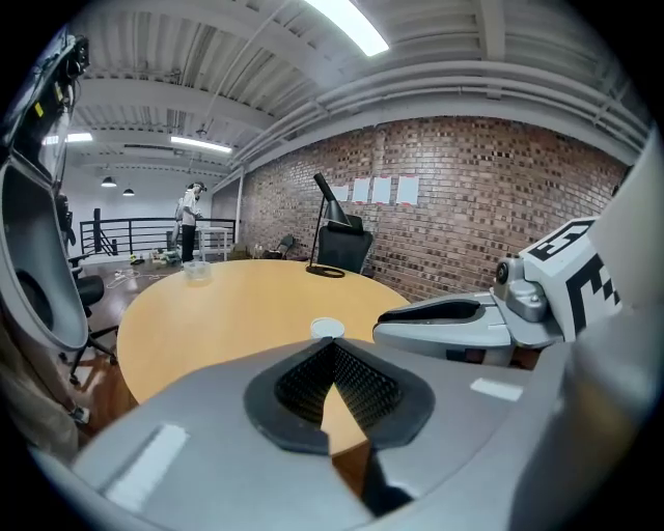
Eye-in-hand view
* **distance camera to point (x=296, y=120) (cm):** 193.9
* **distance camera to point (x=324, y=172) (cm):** 215.6
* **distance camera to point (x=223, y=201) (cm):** 452.8
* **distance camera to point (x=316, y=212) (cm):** 229.7
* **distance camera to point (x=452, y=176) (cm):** 116.7
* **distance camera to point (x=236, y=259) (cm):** 359.7
